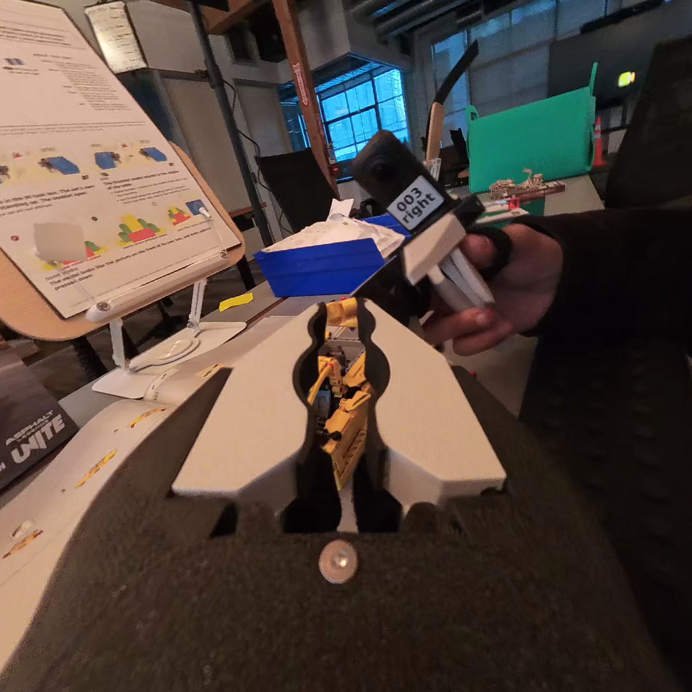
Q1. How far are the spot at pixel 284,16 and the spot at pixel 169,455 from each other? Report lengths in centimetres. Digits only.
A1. 514.2

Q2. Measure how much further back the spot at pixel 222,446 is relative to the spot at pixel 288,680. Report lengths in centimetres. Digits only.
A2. 3.2

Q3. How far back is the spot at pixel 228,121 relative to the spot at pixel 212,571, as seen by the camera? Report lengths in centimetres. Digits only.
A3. 69.5

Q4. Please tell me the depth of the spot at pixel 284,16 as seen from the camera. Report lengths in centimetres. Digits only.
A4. 353.9

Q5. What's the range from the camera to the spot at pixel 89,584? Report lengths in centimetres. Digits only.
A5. 5.2

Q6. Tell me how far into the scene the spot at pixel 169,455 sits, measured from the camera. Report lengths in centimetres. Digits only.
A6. 7.1

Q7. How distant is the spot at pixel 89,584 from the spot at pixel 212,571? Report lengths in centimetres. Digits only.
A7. 2.0

